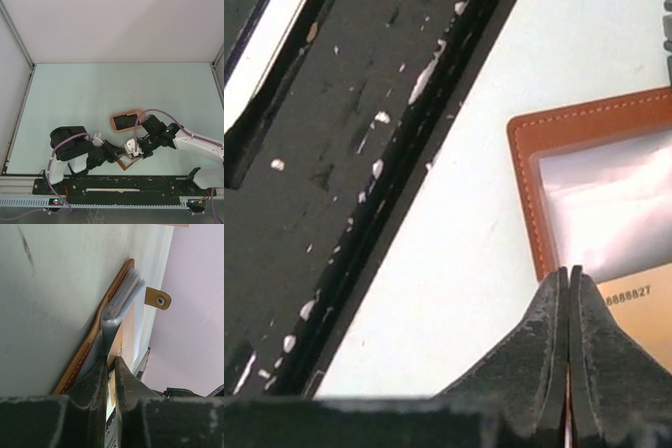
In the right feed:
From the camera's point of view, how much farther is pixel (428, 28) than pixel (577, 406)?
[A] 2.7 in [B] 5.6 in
B

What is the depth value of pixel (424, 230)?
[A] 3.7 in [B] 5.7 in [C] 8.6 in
C

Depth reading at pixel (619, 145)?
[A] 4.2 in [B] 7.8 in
B

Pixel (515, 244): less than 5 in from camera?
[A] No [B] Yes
A

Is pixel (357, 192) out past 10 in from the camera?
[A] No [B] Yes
A

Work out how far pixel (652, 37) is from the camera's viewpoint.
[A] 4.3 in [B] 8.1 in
B

